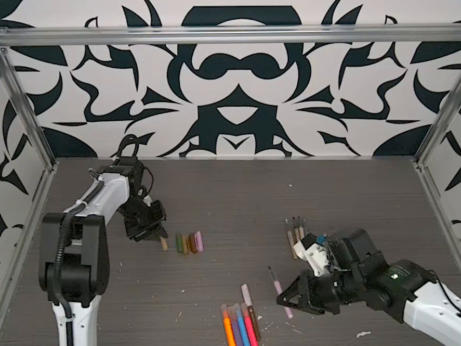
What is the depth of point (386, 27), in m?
0.957
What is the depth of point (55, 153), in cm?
127.0
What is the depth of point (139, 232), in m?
0.925
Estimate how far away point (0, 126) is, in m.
1.035
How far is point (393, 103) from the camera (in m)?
1.127
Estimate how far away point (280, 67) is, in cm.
104.3
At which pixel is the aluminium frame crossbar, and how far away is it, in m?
(169, 34), 0.972 m
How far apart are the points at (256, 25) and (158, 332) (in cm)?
75.3
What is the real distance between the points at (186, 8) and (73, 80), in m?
0.372
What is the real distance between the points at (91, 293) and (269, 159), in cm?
79.8
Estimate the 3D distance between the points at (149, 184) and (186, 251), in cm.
20.3
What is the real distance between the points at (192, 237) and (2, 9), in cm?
70.9
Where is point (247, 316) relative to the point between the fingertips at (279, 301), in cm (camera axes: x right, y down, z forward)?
-5.5, 6.6, 12.6
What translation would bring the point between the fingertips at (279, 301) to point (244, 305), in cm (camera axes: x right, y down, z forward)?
-6.2, 4.6, 14.5
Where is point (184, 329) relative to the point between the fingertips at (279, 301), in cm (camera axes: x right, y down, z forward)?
-19.9, 9.4, 11.8
